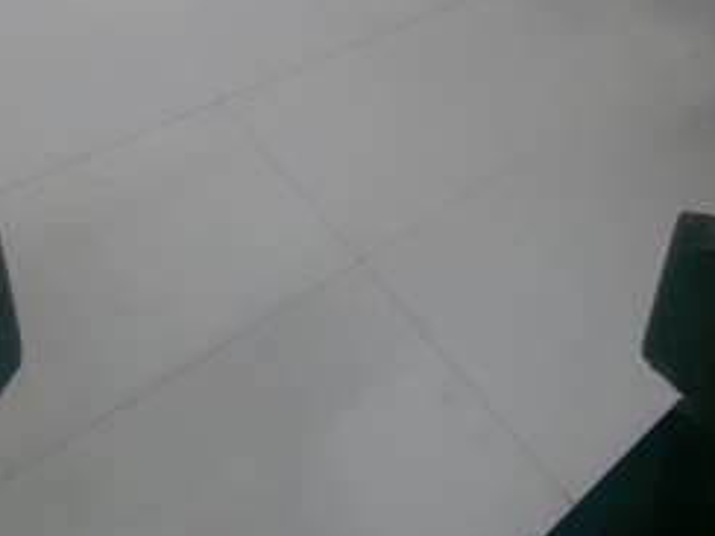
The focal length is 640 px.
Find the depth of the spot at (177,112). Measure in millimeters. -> 255 mm
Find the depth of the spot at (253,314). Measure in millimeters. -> 216 mm
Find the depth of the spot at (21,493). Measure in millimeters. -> 168 mm
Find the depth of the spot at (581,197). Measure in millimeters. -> 285 mm
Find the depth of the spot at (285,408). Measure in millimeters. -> 201 mm
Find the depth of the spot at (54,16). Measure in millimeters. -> 267 mm
